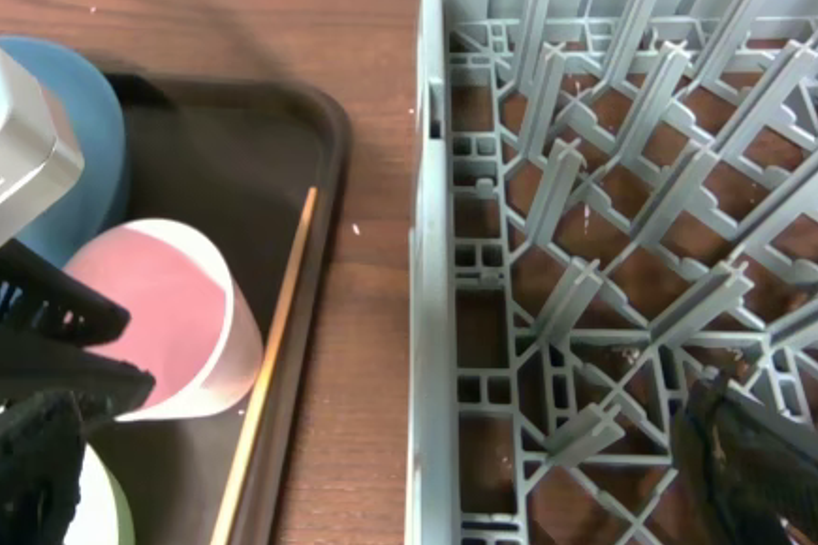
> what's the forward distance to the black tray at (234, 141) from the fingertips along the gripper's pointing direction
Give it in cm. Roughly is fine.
About 28cm, forward only.
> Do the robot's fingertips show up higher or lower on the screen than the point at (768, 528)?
The robot's fingertips are higher in the photo.
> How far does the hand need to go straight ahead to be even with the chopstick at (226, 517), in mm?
Approximately 115mm.
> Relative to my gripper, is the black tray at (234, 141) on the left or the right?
For the black tray at (234, 141), it's left.
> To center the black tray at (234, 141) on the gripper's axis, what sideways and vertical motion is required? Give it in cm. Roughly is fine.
You'd move 8cm to the left and 4cm down.
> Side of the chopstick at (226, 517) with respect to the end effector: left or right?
Pretty sure it's left.
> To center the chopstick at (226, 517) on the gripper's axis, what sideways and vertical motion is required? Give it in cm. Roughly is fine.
Move 6cm to the left and 16cm down.
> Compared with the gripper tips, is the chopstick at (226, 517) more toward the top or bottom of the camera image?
The chopstick at (226, 517) is nearer the bottom of the camera image than the gripper tips.
